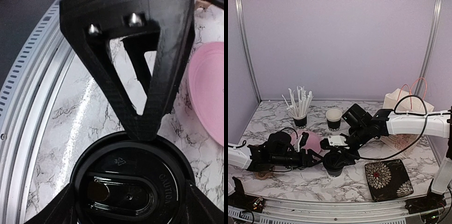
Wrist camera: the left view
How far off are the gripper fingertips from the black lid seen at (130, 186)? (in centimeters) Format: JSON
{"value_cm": 0.8}
